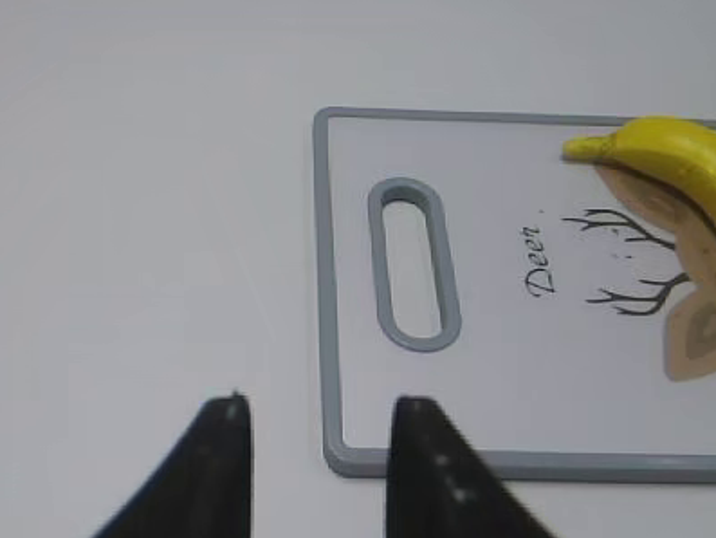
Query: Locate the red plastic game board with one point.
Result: I don't see a red plastic game board.
Query: Give me the depth of the board seen at 345,367. Use cm.
Result: Around 41.2 cm.
Query: Using depth, how far is point 107,320 from point 606,360? Use cm.
Result: Around 23.8 cm.
Query: Compute the depth of point 242,253 in camera coordinates. Use cm.
Result: Around 45.3 cm.
